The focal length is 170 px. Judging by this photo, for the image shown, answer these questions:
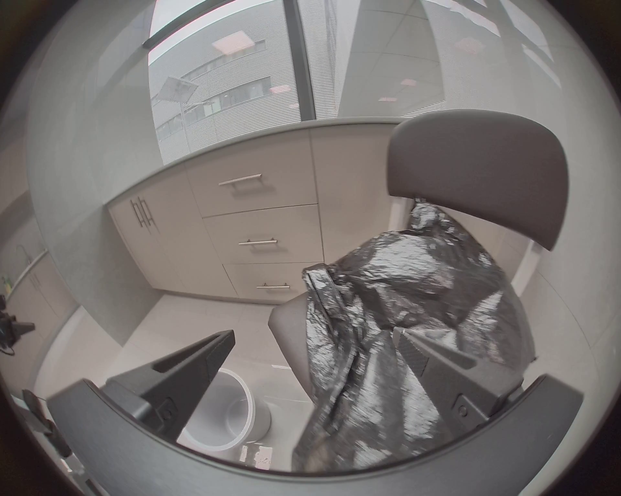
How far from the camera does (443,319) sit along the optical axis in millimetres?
163

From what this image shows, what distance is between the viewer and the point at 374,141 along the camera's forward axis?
39.2 centimetres

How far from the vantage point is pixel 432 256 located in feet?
0.665

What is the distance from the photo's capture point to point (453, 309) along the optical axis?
0.158 meters

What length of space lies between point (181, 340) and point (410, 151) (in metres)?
1.224

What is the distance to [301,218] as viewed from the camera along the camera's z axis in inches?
21.28

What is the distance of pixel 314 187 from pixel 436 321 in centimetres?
43.9

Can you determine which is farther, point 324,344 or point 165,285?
point 165,285

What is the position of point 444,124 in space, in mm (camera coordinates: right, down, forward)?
(258, -236, 219)

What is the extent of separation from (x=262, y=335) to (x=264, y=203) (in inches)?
23.92

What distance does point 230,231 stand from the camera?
1.949ft

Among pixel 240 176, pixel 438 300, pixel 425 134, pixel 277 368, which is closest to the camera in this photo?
pixel 438 300

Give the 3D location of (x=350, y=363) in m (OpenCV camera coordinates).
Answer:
(0.057, 0.163, 0.203)

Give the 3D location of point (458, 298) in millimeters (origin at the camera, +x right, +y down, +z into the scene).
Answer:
(177, 61, 155)

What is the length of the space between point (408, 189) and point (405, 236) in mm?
166

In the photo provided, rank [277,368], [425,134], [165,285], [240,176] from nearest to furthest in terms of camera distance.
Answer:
1. [425,134]
2. [240,176]
3. [277,368]
4. [165,285]

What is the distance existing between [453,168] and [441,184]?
3.9 cm

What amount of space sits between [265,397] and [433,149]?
0.896m

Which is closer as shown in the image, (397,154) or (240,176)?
(397,154)

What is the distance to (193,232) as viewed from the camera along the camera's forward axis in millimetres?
615

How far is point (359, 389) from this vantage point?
0.173 metres

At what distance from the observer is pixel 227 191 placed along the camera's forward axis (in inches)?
19.96

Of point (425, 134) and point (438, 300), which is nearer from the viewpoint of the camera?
point (438, 300)
